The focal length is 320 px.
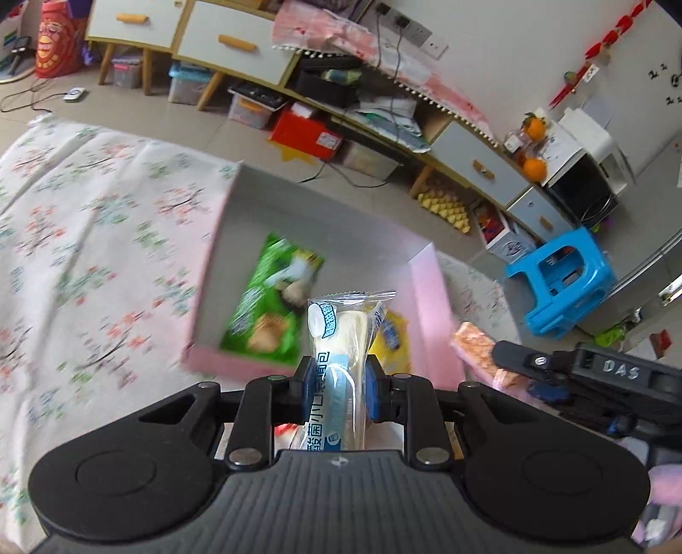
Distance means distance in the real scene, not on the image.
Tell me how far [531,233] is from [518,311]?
1.342 feet

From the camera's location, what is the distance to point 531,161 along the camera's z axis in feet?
3.362

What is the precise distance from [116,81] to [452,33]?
124.6 centimetres

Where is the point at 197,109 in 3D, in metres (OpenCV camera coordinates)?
(-0.481, -0.619, 0.883)

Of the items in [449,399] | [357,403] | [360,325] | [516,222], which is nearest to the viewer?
[449,399]

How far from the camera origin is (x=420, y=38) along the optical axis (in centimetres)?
87.7

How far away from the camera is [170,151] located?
0.296m

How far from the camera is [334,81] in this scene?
31.07 inches

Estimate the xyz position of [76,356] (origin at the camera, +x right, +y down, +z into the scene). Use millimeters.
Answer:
(-183, 46, 162)

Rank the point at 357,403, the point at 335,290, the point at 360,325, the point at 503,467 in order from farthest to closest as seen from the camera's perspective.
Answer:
the point at 335,290 → the point at 360,325 → the point at 357,403 → the point at 503,467

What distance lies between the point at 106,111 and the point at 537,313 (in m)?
1.808

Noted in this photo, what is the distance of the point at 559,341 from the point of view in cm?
131.2

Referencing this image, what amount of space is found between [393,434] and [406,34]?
4.078 feet

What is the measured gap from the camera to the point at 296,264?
24.5 centimetres

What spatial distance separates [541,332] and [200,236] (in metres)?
1.408

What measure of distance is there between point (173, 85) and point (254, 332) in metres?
1.048

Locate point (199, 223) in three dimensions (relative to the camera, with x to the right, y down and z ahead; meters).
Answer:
(-0.130, -0.062, 0.274)

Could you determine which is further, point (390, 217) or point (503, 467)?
point (390, 217)

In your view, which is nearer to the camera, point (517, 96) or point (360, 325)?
point (360, 325)

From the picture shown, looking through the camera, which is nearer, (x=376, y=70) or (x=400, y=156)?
(x=376, y=70)

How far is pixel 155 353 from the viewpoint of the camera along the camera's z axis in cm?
19.8

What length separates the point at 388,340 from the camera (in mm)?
285

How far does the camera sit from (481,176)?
1073 mm
